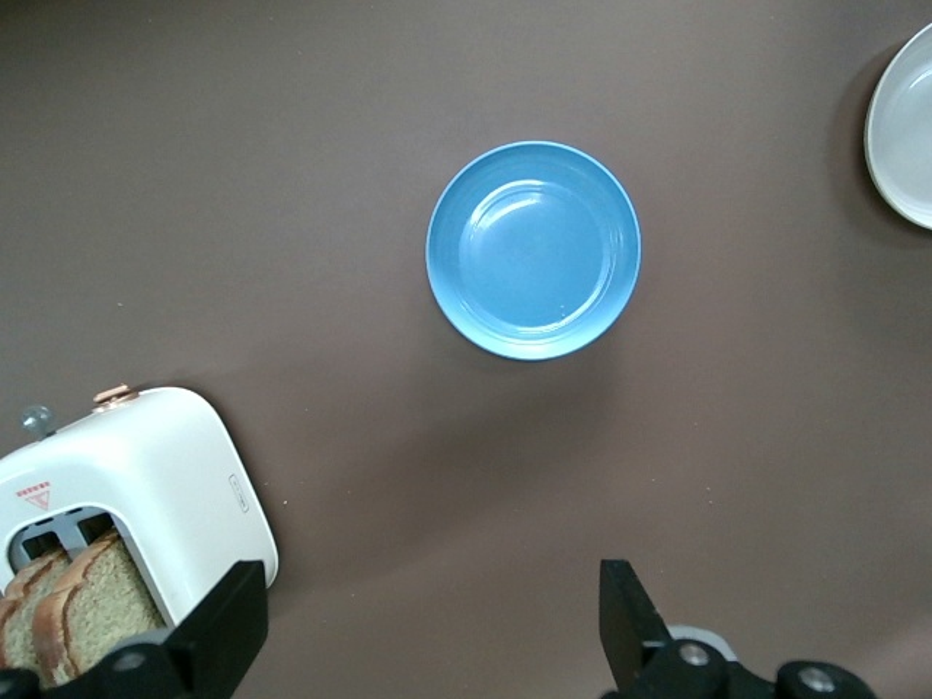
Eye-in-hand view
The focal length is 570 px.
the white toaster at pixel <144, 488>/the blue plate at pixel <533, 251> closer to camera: The white toaster.
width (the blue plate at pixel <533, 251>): 7.8 inches.
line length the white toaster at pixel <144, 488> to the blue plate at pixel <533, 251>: 14.9 inches.
